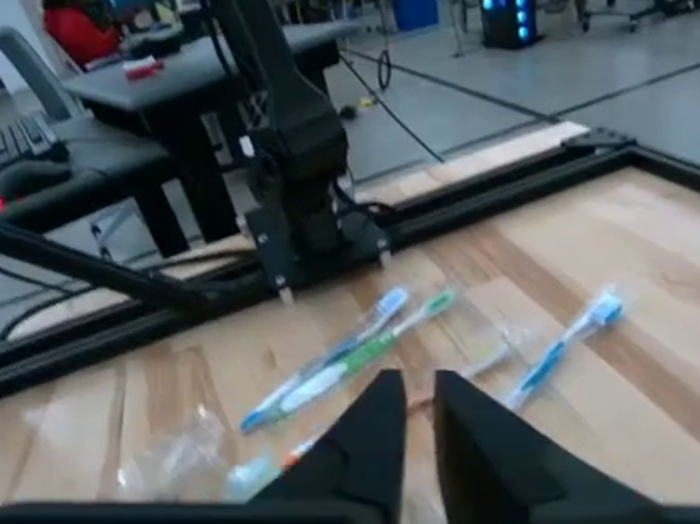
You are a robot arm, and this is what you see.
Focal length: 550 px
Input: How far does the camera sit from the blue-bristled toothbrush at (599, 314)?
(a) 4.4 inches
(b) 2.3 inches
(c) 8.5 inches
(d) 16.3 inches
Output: (d)
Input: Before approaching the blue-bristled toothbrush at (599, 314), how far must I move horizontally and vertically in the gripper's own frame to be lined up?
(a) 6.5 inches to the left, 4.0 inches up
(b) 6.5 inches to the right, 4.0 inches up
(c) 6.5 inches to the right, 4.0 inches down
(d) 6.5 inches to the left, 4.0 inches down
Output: (c)
